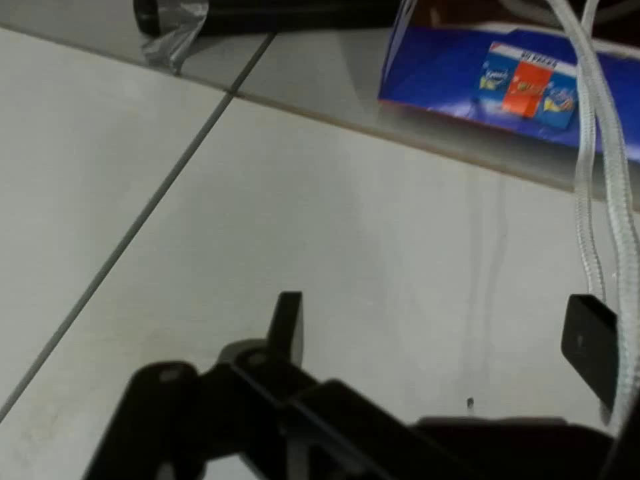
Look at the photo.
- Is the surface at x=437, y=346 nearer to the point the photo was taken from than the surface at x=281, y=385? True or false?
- False
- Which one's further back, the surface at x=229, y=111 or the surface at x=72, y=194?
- The surface at x=229, y=111
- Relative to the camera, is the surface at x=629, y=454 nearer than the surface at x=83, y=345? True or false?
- True
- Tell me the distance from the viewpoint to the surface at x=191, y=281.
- 337 millimetres
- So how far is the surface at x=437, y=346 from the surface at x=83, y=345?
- 222 millimetres
